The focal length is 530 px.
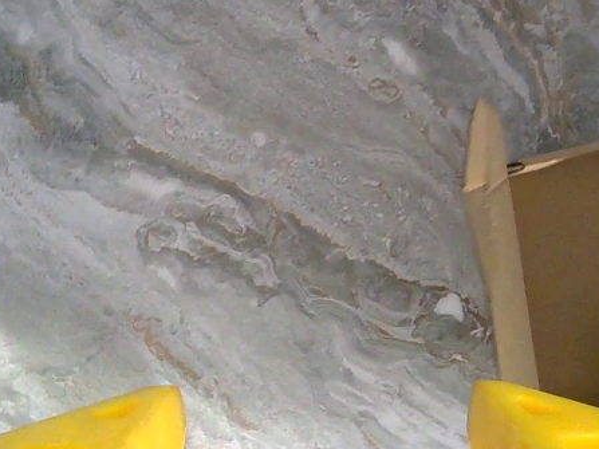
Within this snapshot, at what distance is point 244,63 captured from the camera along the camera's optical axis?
1.195 feet

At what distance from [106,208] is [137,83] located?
89 mm

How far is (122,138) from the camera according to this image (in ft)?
1.21

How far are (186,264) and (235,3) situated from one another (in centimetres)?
18.5

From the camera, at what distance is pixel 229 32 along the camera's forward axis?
0.36 meters

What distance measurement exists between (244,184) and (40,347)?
18.5 cm

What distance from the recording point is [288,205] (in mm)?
369

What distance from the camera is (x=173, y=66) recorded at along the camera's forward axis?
0.36 m

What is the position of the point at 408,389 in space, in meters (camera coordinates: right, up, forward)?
(0.078, -0.118, 0.376)

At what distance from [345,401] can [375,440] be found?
36 mm

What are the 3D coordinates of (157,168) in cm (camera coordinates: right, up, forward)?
(-9.9, 3.9, 36.9)

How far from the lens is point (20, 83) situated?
0.37 metres

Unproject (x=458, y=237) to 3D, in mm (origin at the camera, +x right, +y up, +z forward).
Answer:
(113, -9, 369)

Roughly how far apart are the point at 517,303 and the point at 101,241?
0.30 metres

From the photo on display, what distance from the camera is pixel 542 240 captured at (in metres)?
0.37

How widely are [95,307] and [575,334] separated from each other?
13.49 inches

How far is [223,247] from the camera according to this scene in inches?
14.64

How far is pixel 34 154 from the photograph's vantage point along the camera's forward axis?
0.37m
